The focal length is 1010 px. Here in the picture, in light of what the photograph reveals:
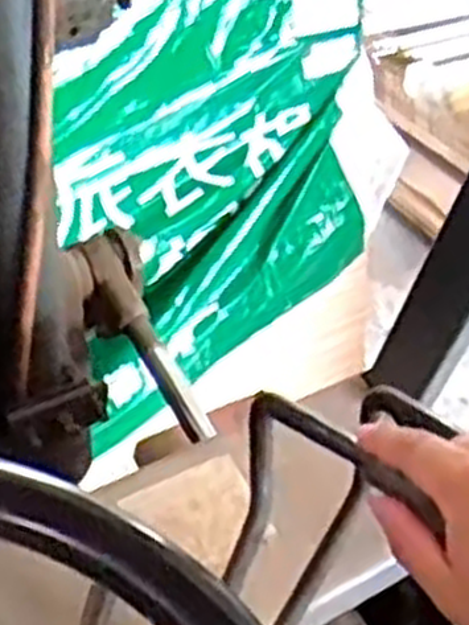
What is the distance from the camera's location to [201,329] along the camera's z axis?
2081mm

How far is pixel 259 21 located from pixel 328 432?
4.662ft

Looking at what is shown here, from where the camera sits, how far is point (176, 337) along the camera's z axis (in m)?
2.007

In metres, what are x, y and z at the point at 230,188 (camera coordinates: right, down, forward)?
(-0.008, -0.238, 1.924)

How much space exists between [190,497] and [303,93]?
1242 millimetres

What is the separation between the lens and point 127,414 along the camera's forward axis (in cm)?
198.5

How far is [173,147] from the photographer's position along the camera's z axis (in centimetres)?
181.4

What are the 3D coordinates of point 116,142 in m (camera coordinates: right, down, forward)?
(-0.203, -0.295, 1.730)

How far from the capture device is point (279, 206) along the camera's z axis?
2074mm

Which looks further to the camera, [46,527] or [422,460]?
[422,460]

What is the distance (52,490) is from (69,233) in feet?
4.710

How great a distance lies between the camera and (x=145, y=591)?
35.8cm

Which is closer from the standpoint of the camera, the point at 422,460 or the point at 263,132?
the point at 422,460

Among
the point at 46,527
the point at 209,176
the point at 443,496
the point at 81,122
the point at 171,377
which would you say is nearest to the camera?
the point at 46,527

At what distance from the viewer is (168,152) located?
1.812 m

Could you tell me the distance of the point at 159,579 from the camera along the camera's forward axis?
359 millimetres

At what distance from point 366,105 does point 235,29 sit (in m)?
0.816

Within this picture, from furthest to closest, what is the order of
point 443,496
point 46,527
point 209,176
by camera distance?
point 209,176
point 443,496
point 46,527

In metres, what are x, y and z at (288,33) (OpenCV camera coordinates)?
(0.104, -0.535, 1.904)

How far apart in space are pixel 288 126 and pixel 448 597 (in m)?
1.588

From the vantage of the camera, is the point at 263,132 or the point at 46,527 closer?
the point at 46,527

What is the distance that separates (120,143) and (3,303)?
71.0cm

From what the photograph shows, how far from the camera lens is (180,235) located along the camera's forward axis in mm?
1893
